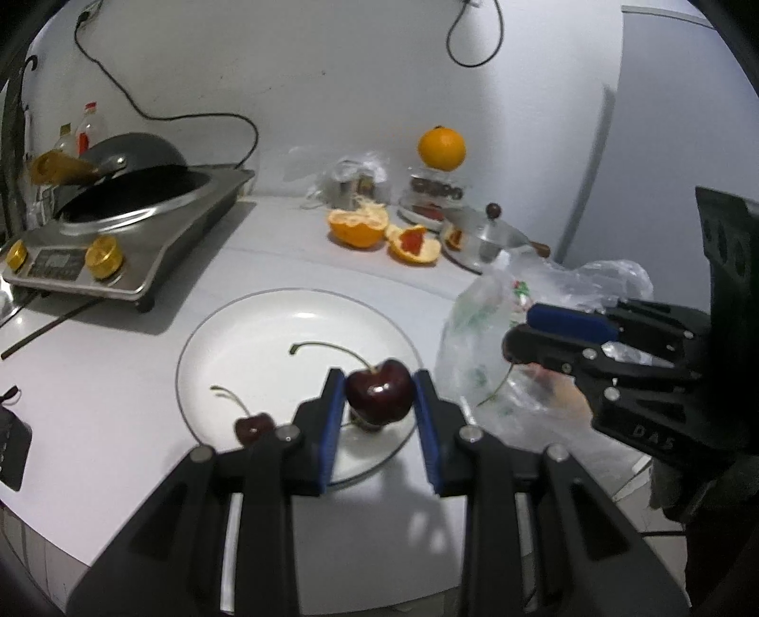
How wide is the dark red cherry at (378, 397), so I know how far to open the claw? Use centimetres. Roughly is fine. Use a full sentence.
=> The physical width of the dark red cherry at (378, 397) comes out to 3 cm.
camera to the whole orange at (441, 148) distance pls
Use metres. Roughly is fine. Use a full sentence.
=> The camera sees the whole orange at (441, 148) at a depth of 0.48 m.
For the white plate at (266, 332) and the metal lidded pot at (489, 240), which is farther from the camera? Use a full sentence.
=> Of the white plate at (266, 332) and the metal lidded pot at (489, 240), the one farther from the camera is the metal lidded pot.
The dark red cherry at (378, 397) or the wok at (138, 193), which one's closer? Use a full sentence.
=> Between the wok at (138, 193) and the dark red cherry at (378, 397), the lens is nearest to the dark red cherry.
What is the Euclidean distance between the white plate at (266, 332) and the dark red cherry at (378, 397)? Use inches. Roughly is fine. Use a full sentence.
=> The direct distance between the white plate at (266, 332) and the dark red cherry at (378, 397) works out to 7 in.
